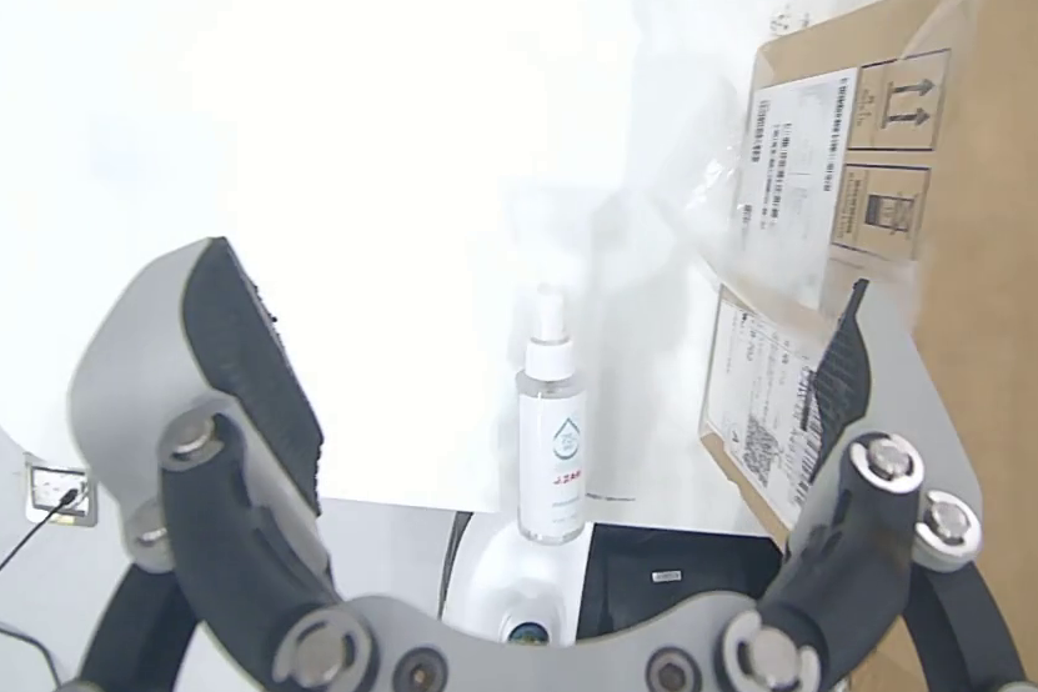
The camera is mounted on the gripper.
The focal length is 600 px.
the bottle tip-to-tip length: 14.2 cm
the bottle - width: 3.5 cm
